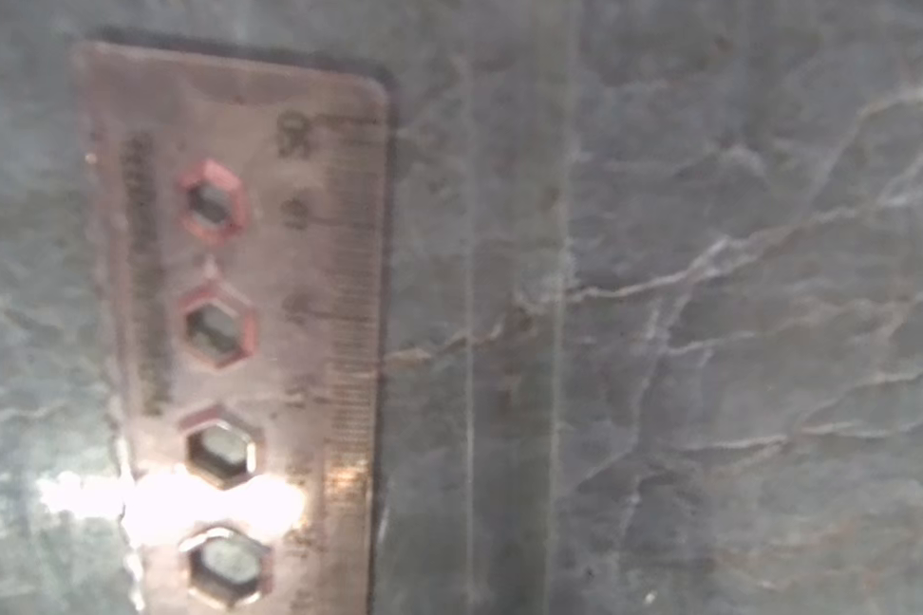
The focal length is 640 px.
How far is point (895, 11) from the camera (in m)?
0.070
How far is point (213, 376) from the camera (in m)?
0.082
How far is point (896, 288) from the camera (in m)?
0.081
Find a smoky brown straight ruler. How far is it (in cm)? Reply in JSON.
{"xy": [239, 152], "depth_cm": 7.2}
